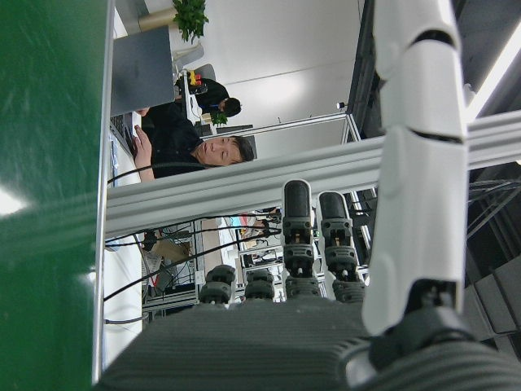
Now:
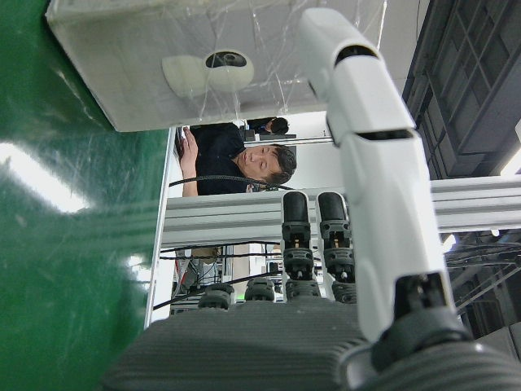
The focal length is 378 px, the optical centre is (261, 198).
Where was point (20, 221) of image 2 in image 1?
out of view
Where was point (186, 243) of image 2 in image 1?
[139, 227]
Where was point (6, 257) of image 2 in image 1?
out of view
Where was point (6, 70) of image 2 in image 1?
out of view
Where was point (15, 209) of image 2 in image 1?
out of view
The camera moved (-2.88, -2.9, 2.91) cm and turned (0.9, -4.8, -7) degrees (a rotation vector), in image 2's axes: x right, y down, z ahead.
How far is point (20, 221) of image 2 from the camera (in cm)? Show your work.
In image 1: out of view, so can't triangulate
Depth ~ 15.9 cm
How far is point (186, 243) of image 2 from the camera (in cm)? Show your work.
In image 1: (139, 227)
Lens distortion: small
Without the rotation = (139, 227) rotated by (-0.9, 4.8, 7) degrees = (170, 219)
Parallax in y = 219 - 243 = -24 px
Pixels from centre = 219 - 198 = 21 px
Depth = (focal length * move down - pixels from centre * move ahead) / parallax = (378 * (-2.9) - 21 * 2.91) / (-24) = (-1096.2 - 61.11) / (-24) = -1157.31 / (-24) = 48.2 cm
